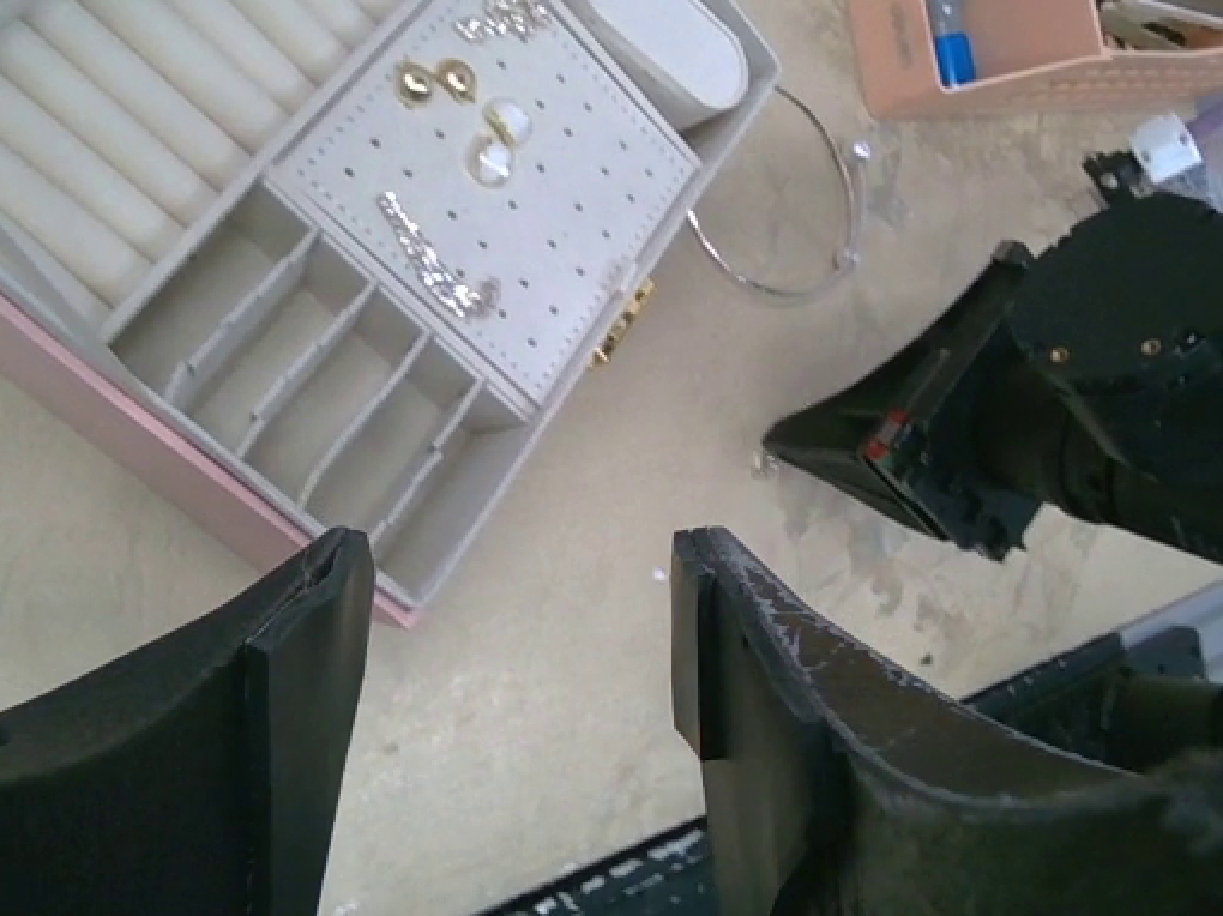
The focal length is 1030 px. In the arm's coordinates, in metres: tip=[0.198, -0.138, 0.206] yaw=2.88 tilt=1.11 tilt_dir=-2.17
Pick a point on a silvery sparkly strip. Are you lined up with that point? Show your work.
Silvery sparkly strip: pixel (471, 303)
Spot straight below the gripper: (192, 549)
Offset right in the image ≈ 0.049 m
Offset up in the image ≈ 0.067 m
Image right, in the arm's axes = (cos(yaw), sin(yaw)) = (cos(2.88), sin(2.88)) = (-0.966, 0.259)
Image up, in the arm's axes = (-sin(yaw), cos(yaw)) = (-0.259, -0.966)
Move = offset right × image right + offset up × image up = 0.049 × (-0.966, 0.259) + 0.067 × (-0.259, -0.966) = (-0.065, -0.052) m
Goal = tip + move = (0.198, -0.138) + (-0.065, -0.052) = (0.133, -0.190) m
Length of the move = √((-0.065)² + (-0.052)²) = 0.083 m
Lined up (within 0.02 m)? 0.083 ≥ 0.02, so no
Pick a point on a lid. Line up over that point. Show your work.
Lid: pixel (653, 17)
Spot straight below the gripper: (192, 549)
Offset right in the image ≈ 0.106 m
Offset up in the image ≈ 0.166 m
Image right, in the arm's axes = (cos(yaw), sin(yaw)) = (cos(2.88), sin(2.88)) = (-0.966, 0.259)
Image up, in the arm's axes = (-sin(yaw), cos(yaw)) = (-0.259, -0.966)
Move = offset right × image right + offset up × image up = 0.106 × (-0.966, 0.259) + 0.166 × (-0.259, -0.966) = (-0.145, -0.133) m
Goal = tip + move = (0.198, -0.138) + (-0.145, -0.133) = (0.053, -0.271) m
Length of the move = √((-0.145)² + (-0.133)²) = 0.197 m
Lined up to begin with (within 0.02 m)? 0.197 ≥ 0.02, so no
